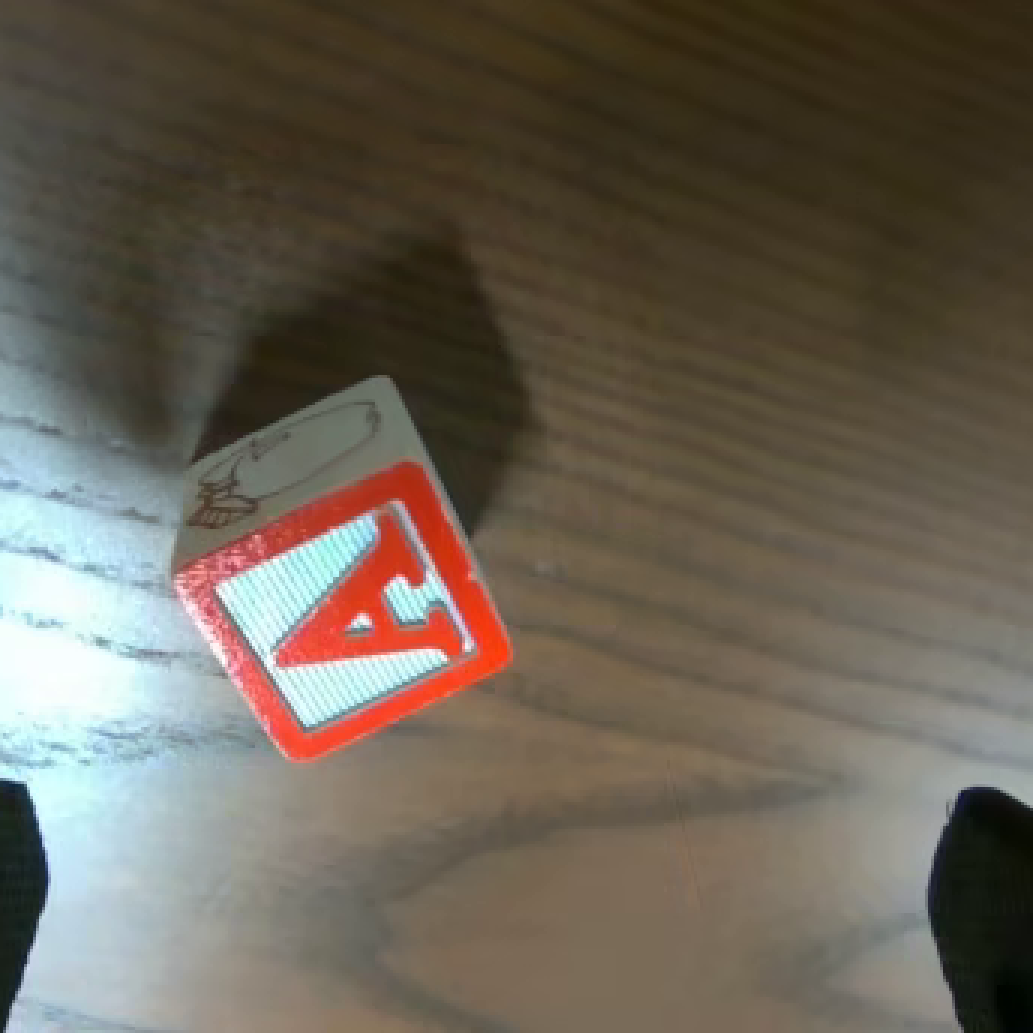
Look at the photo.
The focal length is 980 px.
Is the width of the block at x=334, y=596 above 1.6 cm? Yes
